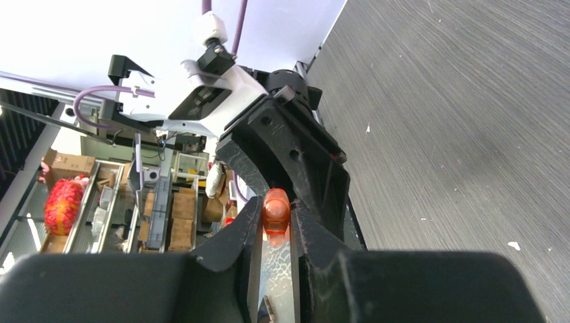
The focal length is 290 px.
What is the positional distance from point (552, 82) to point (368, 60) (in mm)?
309

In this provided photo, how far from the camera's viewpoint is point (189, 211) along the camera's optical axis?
4166 millimetres

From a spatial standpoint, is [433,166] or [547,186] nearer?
[547,186]

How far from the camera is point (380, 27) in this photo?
20.60 inches

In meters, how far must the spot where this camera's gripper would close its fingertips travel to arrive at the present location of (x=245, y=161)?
0.084

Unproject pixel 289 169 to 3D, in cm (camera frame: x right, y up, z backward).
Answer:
(0.6, -0.4, -21.6)

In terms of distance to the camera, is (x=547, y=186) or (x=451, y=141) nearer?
(x=547, y=186)

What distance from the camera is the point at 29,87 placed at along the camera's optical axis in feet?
2.519

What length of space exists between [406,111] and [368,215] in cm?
17.4

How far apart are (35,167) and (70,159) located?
56.3 cm

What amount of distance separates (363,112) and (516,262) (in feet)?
1.071

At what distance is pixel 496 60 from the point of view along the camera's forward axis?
323mm

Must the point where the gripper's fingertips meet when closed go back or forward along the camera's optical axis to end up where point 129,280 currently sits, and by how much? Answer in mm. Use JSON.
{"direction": "back", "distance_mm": 118}

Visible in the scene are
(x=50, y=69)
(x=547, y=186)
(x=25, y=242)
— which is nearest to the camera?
(x=547, y=186)

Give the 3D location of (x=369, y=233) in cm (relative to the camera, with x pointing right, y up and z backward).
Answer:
(14.0, -10.9, -46.3)

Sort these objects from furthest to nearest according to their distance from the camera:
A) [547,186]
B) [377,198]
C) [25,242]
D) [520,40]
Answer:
[25,242] > [377,198] > [520,40] > [547,186]

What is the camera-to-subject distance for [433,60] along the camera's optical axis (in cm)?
40.4

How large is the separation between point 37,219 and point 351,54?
4.679 m

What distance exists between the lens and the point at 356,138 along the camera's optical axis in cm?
53.4

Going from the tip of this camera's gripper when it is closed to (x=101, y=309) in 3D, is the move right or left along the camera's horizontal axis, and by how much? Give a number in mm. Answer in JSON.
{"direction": "left", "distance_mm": 16}

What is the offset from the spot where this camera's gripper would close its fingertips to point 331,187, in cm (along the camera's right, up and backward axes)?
(4.3, 0.0, -8.5)

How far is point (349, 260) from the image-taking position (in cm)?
3.3

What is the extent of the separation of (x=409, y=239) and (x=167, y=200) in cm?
400.7

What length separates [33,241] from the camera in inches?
142.96

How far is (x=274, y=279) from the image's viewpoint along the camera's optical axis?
73.8cm

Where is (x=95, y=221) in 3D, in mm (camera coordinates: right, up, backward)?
(-2358, -716, -3648)

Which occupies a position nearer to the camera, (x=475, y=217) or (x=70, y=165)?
(x=475, y=217)
